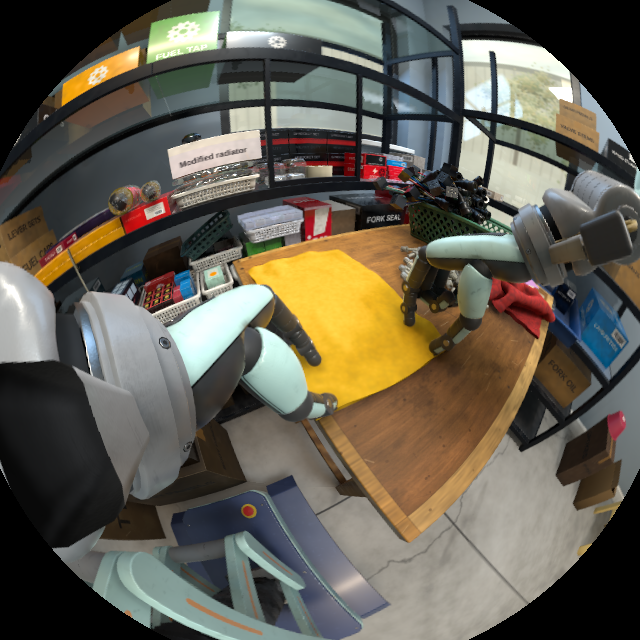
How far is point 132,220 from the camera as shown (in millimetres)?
247

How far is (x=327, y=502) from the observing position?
58.3cm

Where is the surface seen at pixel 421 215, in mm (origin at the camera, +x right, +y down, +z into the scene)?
(228, -234, 399)

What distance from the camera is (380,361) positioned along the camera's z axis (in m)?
0.200

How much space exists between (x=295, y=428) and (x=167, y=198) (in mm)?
886

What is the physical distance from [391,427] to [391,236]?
43.0 cm

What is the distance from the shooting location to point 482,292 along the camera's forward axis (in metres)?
0.130

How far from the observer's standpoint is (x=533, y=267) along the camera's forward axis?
0.294 ft

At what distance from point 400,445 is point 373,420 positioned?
3.2 centimetres

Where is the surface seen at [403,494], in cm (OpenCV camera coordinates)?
(6.2, 13.0, 11.2)

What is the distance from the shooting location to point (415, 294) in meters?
0.214

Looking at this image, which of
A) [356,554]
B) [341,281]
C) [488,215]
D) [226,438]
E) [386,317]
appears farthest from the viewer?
[226,438]

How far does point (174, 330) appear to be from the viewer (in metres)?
0.062

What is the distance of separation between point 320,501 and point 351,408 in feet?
2.391

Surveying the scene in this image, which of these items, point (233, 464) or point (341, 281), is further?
point (233, 464)

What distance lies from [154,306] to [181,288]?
0.079 meters

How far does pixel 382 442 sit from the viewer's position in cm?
14.6

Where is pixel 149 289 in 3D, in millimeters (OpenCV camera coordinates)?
(-434, -78, 415)

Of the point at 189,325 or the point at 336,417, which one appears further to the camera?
the point at 336,417

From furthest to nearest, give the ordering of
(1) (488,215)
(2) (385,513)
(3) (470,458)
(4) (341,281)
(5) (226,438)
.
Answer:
1. (5) (226,438)
2. (1) (488,215)
3. (4) (341,281)
4. (3) (470,458)
5. (2) (385,513)

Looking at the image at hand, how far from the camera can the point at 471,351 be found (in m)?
0.208

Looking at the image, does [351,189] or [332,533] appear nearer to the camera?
[351,189]

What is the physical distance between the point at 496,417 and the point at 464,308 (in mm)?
122
